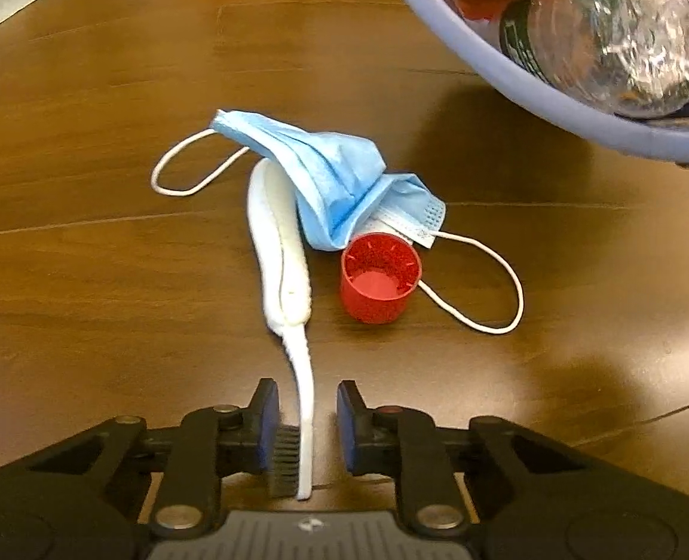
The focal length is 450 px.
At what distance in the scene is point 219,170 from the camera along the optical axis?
0.240 metres

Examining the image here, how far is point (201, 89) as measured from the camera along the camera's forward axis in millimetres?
286

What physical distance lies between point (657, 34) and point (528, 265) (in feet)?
0.457

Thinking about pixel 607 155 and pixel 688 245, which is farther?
pixel 607 155

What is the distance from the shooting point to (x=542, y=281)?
222 millimetres

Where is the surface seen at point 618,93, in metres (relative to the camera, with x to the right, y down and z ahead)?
(0.106, -0.071, 0.137)

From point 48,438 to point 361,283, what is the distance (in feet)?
0.526

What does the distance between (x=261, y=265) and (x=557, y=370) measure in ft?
0.490

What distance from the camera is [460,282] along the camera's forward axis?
0.216 m

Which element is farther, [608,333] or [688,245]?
[688,245]

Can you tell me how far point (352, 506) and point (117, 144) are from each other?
0.818ft

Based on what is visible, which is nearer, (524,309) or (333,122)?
(524,309)

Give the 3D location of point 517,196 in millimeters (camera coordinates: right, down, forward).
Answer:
(105, -50, 253)

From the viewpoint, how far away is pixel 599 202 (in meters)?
0.261

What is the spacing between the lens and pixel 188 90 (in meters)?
0.285

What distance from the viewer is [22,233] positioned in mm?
210

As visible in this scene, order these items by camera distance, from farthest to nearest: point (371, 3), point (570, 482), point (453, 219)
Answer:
1. point (371, 3)
2. point (453, 219)
3. point (570, 482)

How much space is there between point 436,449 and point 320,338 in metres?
0.115

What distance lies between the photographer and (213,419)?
9.5cm

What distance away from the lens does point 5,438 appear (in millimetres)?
151

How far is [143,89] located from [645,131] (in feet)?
1.027

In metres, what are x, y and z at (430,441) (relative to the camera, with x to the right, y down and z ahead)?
(0.018, 0.034, 0.088)

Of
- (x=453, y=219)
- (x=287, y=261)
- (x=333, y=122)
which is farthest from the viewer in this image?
(x=333, y=122)
